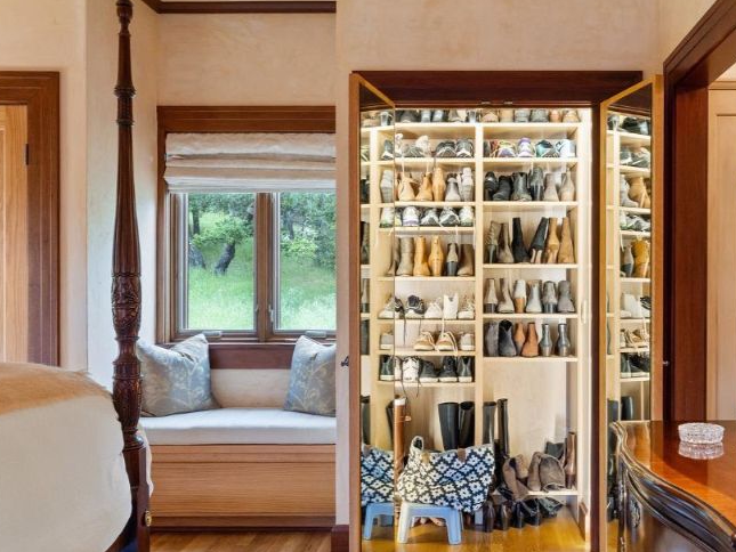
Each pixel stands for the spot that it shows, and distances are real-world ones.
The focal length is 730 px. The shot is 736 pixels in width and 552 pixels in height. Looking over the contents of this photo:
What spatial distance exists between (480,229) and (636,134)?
43.8 inches

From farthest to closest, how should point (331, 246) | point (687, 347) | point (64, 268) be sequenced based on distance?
point (331, 246) > point (64, 268) > point (687, 347)

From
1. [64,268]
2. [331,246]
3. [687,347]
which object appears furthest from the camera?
[331,246]

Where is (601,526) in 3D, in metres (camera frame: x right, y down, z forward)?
(1.05, 1.13, 3.12)

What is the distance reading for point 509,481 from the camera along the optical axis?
370 centimetres

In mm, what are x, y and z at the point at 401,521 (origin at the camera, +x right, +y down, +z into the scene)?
(169, 1209, 3541)

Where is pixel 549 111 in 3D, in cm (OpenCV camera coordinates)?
(99, -89, 386)

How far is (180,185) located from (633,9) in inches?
102

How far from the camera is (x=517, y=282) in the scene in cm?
395

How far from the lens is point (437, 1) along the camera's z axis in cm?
322

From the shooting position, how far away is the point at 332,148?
13.5 ft

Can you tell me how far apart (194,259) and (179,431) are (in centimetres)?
110

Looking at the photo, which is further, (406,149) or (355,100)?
(406,149)

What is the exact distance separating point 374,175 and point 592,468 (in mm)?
1676

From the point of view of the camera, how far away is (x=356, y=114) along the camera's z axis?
9.76 ft

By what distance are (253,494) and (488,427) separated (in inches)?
50.1

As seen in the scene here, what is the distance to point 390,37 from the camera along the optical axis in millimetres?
3245

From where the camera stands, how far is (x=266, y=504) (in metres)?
3.69

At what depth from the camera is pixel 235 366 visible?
4224mm

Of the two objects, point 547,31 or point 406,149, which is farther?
point 406,149

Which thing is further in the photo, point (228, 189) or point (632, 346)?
point (228, 189)

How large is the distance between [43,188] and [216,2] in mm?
1403

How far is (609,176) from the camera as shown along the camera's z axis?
123 inches
